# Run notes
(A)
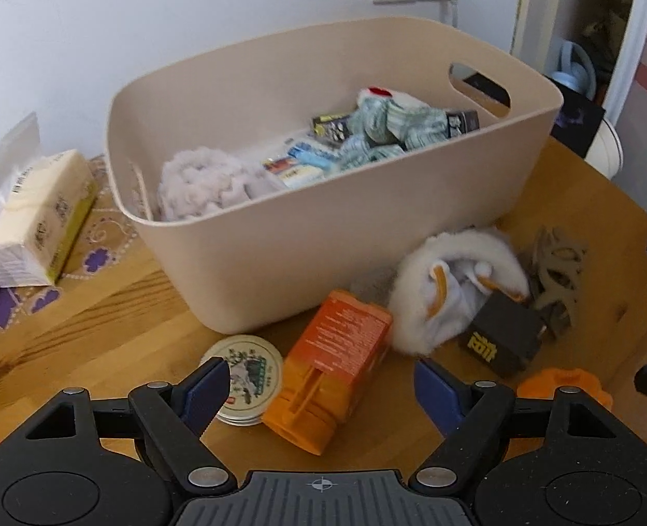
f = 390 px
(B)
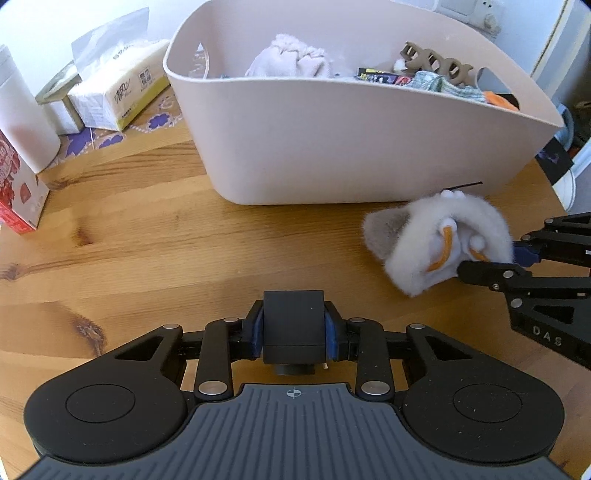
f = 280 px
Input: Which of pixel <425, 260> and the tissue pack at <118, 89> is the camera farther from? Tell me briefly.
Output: The tissue pack at <118, 89>, I'd say.
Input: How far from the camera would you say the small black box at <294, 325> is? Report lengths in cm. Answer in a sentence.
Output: The small black box at <294, 325> sits about 12.7 centimeters away.
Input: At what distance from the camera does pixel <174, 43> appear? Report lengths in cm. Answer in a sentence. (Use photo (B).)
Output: I'd estimate 12.3 centimeters.
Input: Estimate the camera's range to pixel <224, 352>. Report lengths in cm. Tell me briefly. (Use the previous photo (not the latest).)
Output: Somewhere near 22.0 centimeters.
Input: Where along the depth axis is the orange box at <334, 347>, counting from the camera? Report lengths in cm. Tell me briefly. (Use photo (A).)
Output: 18.5 centimeters.
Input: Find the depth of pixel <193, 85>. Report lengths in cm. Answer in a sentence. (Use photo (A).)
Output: That's 28.6 centimeters.
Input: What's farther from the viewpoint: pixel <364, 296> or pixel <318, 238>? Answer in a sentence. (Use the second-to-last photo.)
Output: Pixel <364, 296> is deeper.
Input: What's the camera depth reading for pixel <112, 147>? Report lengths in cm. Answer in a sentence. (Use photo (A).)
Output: It's about 20.2 centimeters away.
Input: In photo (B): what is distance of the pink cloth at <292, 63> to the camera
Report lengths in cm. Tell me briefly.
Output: Close to 14.8 centimeters.
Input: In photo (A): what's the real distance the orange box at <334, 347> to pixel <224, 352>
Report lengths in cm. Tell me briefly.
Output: About 7.4 centimeters.
